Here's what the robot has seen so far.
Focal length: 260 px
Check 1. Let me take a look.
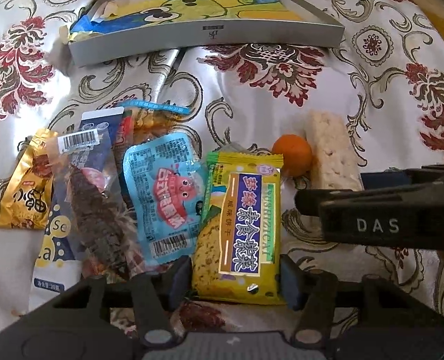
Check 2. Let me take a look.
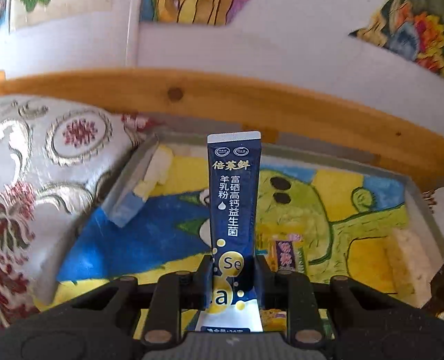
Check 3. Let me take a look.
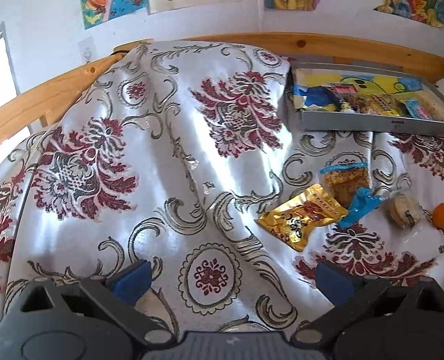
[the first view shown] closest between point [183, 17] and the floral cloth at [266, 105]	the floral cloth at [266, 105]
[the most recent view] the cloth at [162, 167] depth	33.6 centimeters
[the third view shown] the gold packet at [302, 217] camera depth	28.7 centimeters
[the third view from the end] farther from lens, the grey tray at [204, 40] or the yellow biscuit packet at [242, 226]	the grey tray
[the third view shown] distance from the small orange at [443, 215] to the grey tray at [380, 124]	17.8 centimeters
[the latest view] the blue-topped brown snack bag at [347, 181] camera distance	31.1 centimeters
